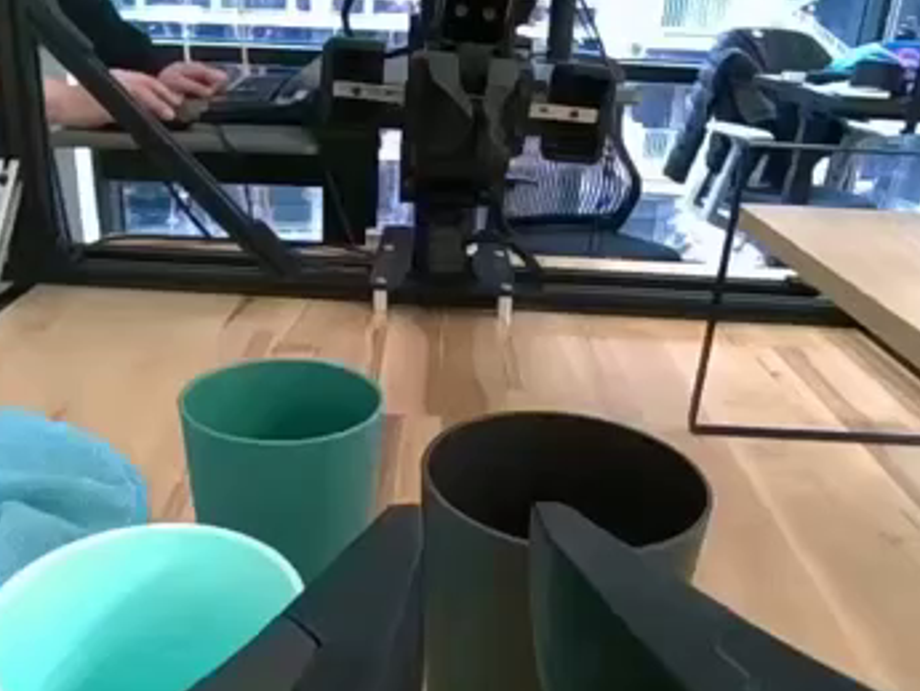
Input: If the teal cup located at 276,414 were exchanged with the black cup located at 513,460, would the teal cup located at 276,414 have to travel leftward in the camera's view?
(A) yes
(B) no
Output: B
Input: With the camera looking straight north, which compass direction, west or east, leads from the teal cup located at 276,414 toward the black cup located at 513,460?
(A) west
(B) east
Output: B
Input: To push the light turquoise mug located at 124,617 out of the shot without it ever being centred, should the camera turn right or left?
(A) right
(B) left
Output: A
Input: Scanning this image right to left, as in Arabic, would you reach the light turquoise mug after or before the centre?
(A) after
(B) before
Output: A
